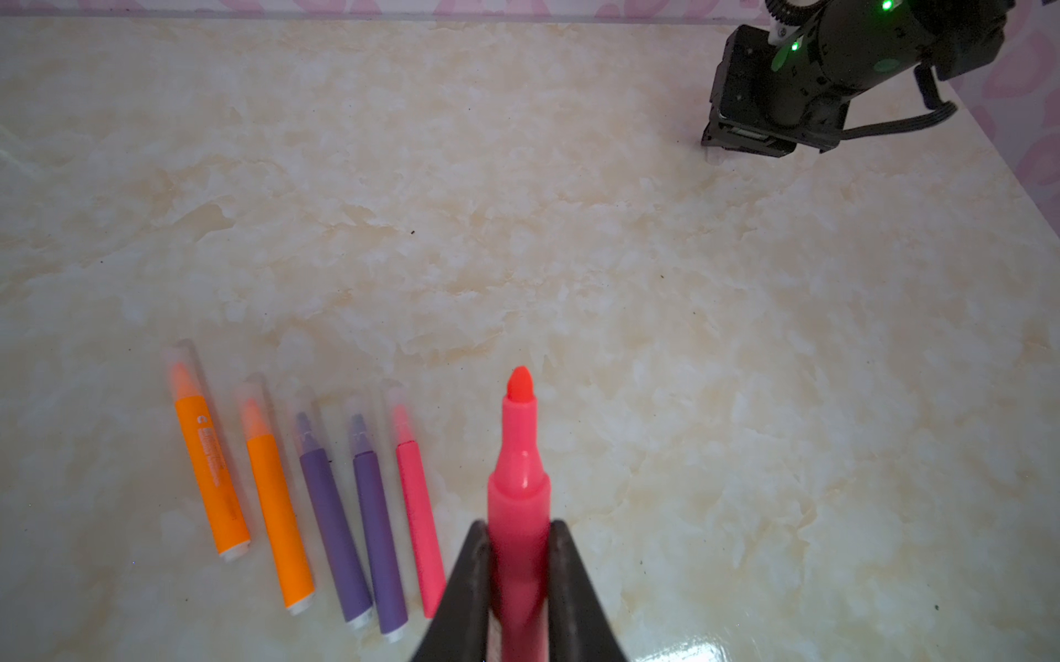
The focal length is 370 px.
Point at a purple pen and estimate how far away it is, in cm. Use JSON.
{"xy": [351, 587], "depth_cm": 21.2}
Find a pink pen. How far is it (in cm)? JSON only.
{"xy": [410, 465], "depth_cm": 23.9}
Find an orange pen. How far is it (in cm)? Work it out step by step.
Location: (193, 412)
Endpoints: (170, 347), (238, 557)
Size in the image = √((238 - 170)² + (557 - 347)²) = 221 px
Physical size ≈ 13.8 cm
Depth = focal length × physical size / size in the image = 370 × 13.8 / 221 = 23.1 cm
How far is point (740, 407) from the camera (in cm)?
29.3
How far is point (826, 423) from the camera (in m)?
0.297
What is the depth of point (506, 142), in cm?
35.3
